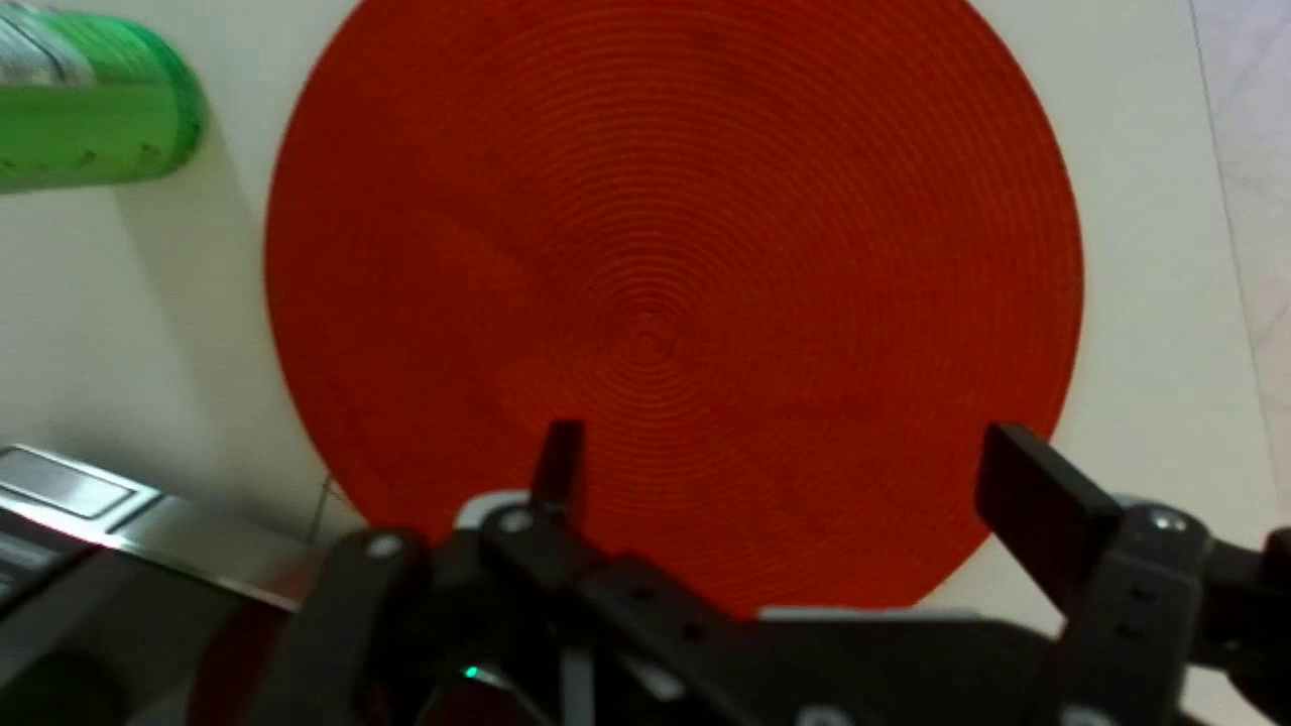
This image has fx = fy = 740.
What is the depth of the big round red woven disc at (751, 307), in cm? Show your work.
Real size: about 37.0 cm
Edges: (269, 307), (1081, 307)
Apparent size = 1081 - 269 = 812 px
Depth = focal length * real size / apparent size = 740 * 37.0 / 812 = 33.7 cm
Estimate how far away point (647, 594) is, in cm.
9.1
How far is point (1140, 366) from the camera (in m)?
0.322
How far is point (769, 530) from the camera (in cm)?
37.0
